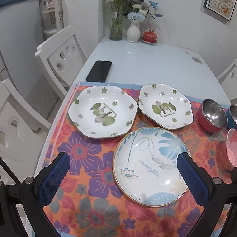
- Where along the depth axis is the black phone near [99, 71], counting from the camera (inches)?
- 20.5in
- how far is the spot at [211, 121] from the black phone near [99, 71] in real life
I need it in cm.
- 48.7cm
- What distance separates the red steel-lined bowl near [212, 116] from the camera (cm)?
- 36.9cm
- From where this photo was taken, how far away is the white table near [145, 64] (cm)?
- 59.2cm
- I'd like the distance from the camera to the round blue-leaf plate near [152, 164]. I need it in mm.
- 294mm
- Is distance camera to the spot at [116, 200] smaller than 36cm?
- Yes
